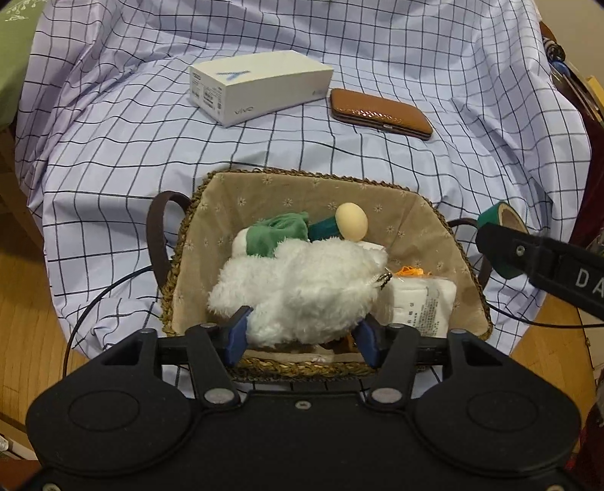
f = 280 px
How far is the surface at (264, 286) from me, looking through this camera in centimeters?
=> 14.0 centimetres
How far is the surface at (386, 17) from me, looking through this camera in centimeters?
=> 44.0 centimetres
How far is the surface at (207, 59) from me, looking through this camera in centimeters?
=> 43.2 centimetres
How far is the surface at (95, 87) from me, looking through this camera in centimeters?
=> 30.3 centimetres
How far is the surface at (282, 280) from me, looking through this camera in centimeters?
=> 13.7 centimetres
